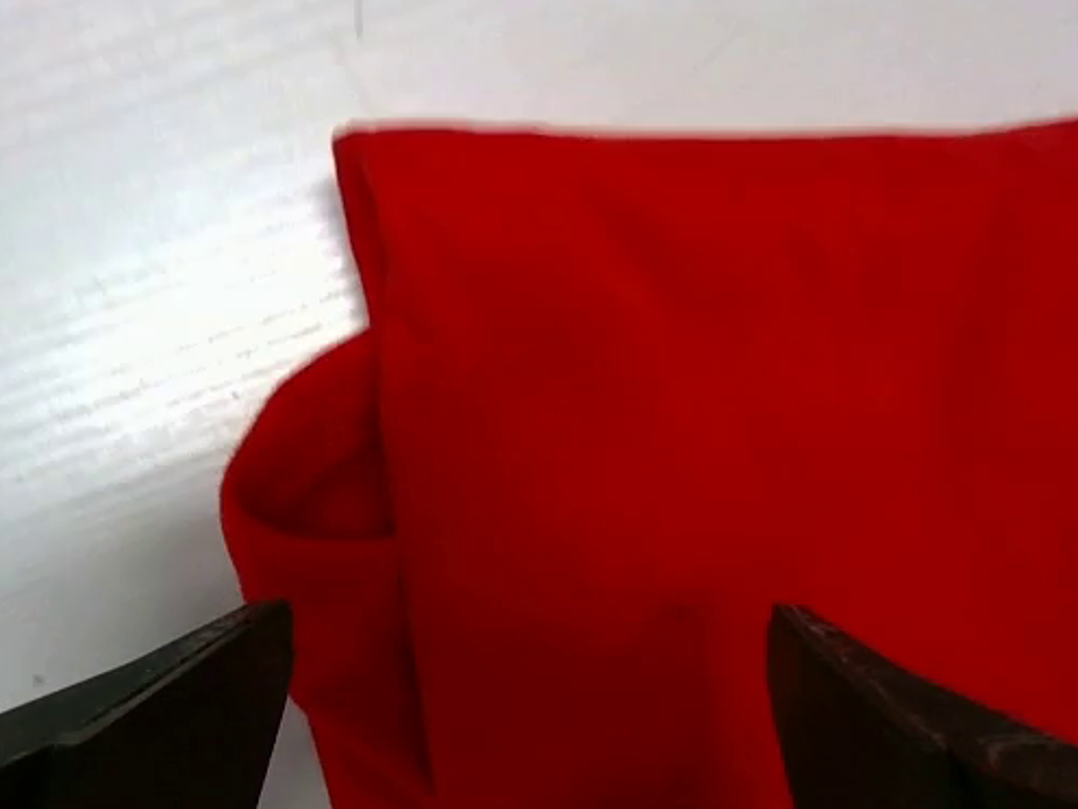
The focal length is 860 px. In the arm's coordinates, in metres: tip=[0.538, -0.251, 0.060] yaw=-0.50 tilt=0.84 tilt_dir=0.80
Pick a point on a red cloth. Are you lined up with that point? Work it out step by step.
Red cloth: at (790, 388)
Spot straight below the gripper: (501, 603)
Offset right in the picture ~ 0.063 m
Offset up in the picture ~ 0.043 m
Picture right, in the arm's axes = (cos(yaw), sin(yaw)) = (cos(-0.50), sin(-0.50)) = (0.878, -0.479)
Picture up, in the arm's axes = (-sin(yaw), cos(yaw)) = (0.479, 0.878)
Move = offset right * picture right + offset up * picture up = 0.063 * (0.878, -0.479) + 0.043 * (0.479, 0.878) = (0.076, 0.008) m
Goal = tip + move = (0.538, -0.251) + (0.076, 0.008) = (0.614, -0.243) m
Length of the move = sqrt(0.076**2 + 0.008**2) = 0.076 m
Lined up (within 0.02 m)? 0.076 >= 0.02, so no
